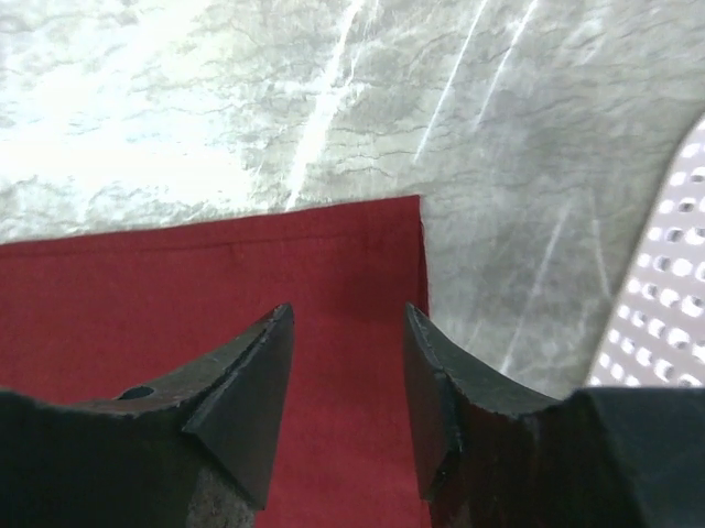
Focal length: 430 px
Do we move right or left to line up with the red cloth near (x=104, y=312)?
Easy: left.
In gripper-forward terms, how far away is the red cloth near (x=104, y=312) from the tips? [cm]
Looks like 1.7 centimetres.
